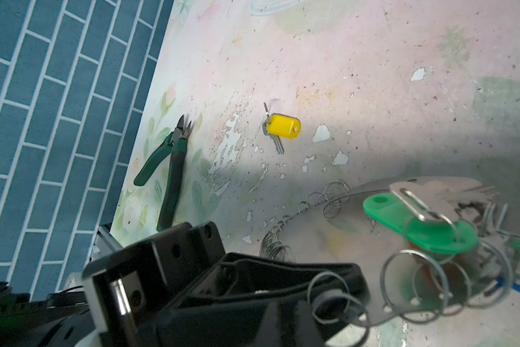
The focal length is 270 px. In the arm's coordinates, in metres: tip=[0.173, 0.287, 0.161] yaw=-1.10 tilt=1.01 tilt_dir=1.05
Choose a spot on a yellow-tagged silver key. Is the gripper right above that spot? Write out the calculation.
Yellow-tagged silver key: pixel (283, 126)
Going straight down, the gripper lands at: (413, 284)
Gap right in the picture ≈ -0.115 m
Gap up in the picture ≈ 0.151 m
Picture right, in the arm's axes = (cos(yaw), sin(yaw)) = (cos(-1.10), sin(-1.10)) = (0.454, -0.891)
Picture up, in the arm's axes = (-sin(yaw), cos(yaw)) = (0.891, 0.454)
Move = gap right × picture right + gap up × picture up = -0.115 × (0.454, -0.891) + 0.151 × (0.891, 0.454) = (0.082, 0.171) m
Target = tip + move = (0.173, 0.287) + (0.082, 0.171) = (0.255, 0.458) m
Length of the move = √(0.082² + 0.171²) = 0.190 m
Lined up (within 0.02 m)? 0.190 ≥ 0.02, so no
